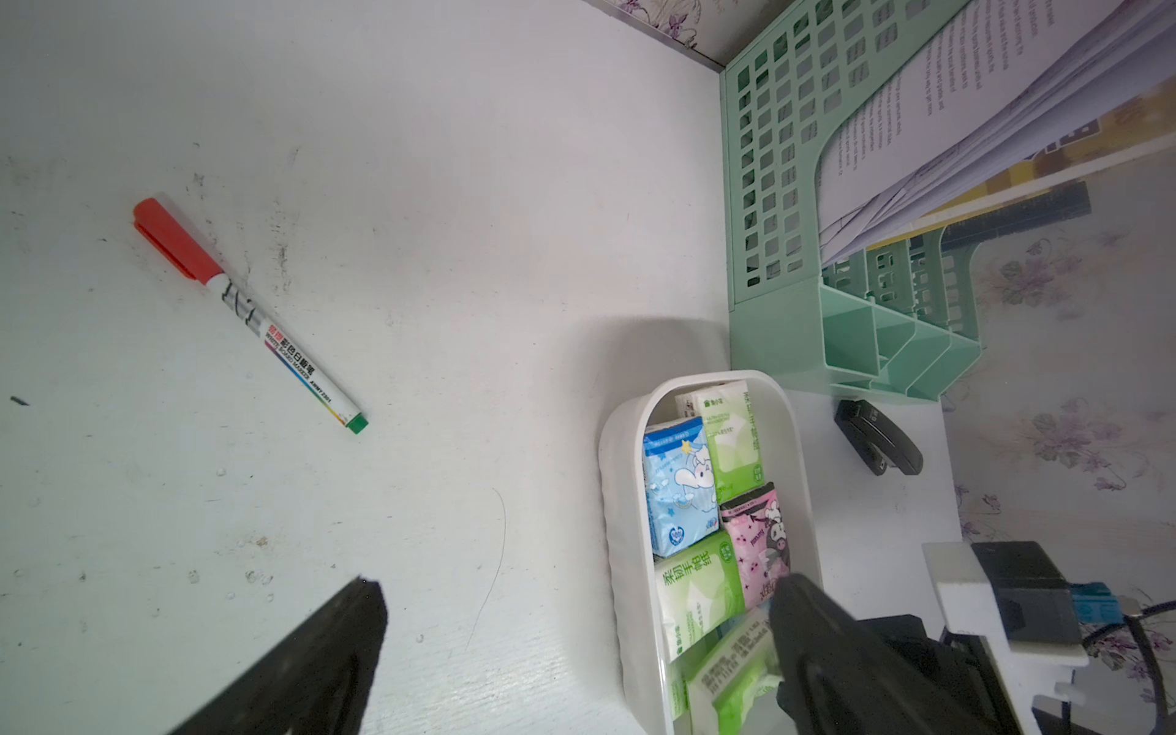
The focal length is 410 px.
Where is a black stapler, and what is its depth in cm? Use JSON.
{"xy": [878, 438], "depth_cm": 45.4}
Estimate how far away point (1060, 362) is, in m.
0.571
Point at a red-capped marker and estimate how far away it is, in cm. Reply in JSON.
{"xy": [248, 311], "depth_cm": 21.3}
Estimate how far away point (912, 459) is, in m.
0.458
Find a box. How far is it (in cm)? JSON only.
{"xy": [614, 541], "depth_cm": 28.8}
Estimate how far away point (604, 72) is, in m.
0.370
